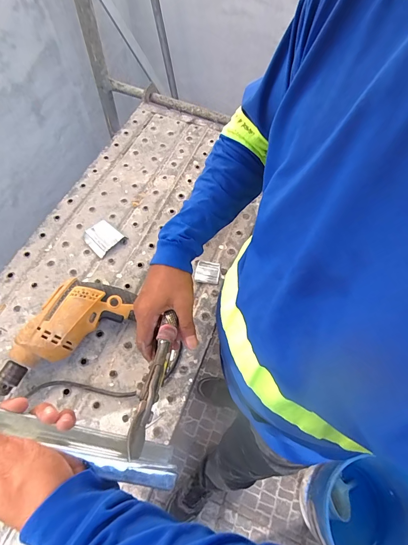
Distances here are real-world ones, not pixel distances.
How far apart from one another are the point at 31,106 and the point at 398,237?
3.247 feet

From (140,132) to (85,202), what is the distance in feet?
0.885

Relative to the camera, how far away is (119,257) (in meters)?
0.602

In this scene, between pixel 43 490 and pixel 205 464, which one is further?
pixel 205 464

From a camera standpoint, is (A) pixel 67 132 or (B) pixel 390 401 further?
(A) pixel 67 132

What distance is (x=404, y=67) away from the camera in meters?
0.159

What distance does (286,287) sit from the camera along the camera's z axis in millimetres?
267

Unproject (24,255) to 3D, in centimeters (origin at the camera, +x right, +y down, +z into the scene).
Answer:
(-35.2, -3.4, 59.3)

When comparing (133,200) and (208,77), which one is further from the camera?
(208,77)

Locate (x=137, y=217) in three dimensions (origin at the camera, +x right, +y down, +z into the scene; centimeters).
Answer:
(-14.4, -11.9, 65.9)

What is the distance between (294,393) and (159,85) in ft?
4.169

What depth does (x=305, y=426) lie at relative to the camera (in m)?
0.320

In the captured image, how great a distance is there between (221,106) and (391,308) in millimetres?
1253

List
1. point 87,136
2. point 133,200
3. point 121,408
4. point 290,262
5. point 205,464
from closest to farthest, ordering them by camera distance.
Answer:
point 290,262
point 121,408
point 133,200
point 205,464
point 87,136

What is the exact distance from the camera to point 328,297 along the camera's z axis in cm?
23.0

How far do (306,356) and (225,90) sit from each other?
1.209m

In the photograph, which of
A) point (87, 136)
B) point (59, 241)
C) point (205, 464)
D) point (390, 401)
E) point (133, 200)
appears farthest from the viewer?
point (87, 136)

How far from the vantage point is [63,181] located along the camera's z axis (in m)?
1.062

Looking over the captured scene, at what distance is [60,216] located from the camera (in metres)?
0.645

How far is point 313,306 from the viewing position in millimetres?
245

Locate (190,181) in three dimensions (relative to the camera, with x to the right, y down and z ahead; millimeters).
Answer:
(-32, -216, 721)

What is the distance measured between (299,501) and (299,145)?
1370 millimetres

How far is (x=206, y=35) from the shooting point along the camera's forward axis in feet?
3.450
